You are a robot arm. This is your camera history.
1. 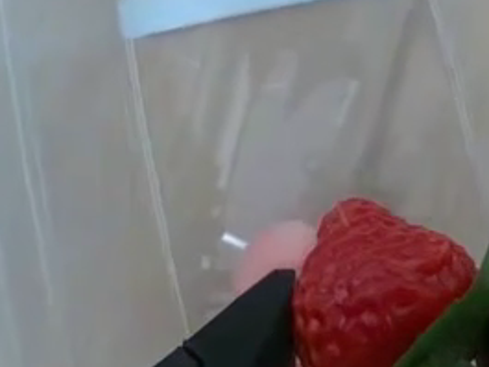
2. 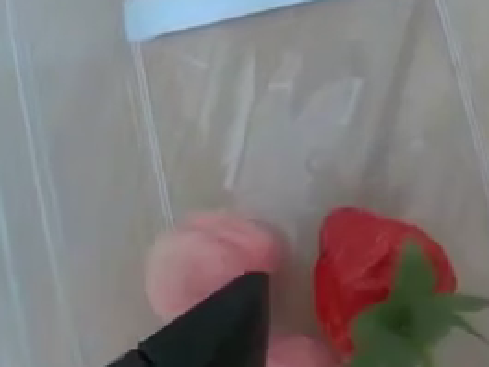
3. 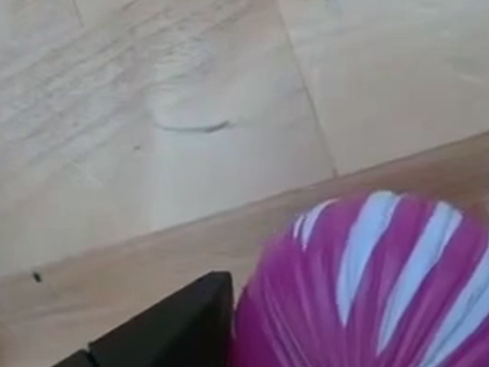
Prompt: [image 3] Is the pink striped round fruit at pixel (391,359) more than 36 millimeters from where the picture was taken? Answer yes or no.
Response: yes

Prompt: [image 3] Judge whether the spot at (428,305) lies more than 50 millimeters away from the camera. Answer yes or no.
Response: yes

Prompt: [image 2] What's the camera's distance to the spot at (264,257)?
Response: about 144 millimeters

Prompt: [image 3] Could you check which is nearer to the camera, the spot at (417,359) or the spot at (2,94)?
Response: the spot at (417,359)

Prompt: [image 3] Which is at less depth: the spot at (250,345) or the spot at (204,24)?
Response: the spot at (250,345)

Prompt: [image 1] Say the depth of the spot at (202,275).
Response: about 154 millimeters

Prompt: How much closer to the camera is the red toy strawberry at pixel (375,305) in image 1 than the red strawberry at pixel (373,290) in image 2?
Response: 45 millimeters

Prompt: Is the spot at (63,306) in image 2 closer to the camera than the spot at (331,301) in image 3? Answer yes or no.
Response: no

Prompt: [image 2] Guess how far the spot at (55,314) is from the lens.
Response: about 160 millimeters

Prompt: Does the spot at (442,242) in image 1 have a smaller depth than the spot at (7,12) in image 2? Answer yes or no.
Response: yes

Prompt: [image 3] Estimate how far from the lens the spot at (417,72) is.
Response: about 106 millimeters

